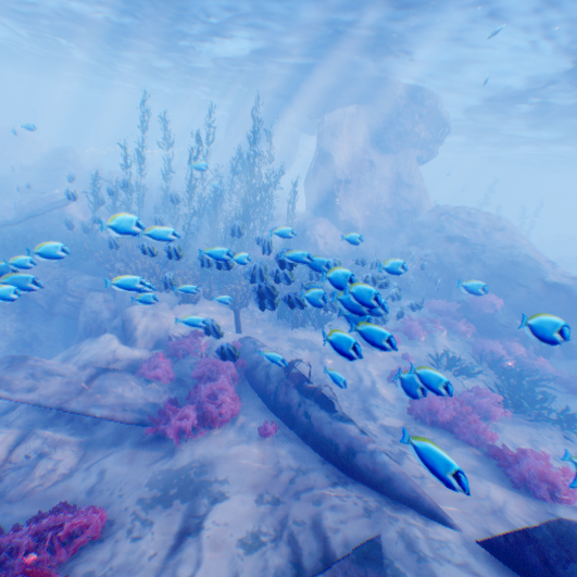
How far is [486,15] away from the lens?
1331 cm

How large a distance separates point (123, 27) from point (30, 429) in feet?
81.8

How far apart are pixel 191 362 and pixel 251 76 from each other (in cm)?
2675

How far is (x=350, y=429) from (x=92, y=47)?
116 feet

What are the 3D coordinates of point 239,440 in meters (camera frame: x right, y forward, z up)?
(-1.03, 7.31, -3.17)

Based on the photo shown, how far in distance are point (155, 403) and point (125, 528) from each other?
128 inches

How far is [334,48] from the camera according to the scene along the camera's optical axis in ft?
62.9

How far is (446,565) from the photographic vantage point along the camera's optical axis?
14.1 feet

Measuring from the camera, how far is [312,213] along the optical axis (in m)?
26.2

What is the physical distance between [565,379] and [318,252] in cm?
1302

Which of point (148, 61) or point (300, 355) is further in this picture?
point (148, 61)

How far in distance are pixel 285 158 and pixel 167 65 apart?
14244 millimetres

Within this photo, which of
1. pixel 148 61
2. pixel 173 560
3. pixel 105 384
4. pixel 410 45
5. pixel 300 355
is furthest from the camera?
pixel 148 61

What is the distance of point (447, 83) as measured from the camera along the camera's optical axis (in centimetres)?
2179

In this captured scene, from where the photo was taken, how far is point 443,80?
21.5 meters

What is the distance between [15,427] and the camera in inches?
290

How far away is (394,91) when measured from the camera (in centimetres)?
2272

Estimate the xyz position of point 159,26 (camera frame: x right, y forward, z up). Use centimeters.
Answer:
(-783, 2040, 1581)

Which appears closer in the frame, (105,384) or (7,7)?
(105,384)

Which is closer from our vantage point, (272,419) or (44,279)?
(272,419)

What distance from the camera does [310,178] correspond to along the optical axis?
26453mm

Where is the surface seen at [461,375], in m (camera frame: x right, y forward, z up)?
(6.22, 12.83, -3.13)

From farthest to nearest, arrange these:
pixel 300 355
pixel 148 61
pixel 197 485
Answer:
pixel 148 61 > pixel 300 355 > pixel 197 485
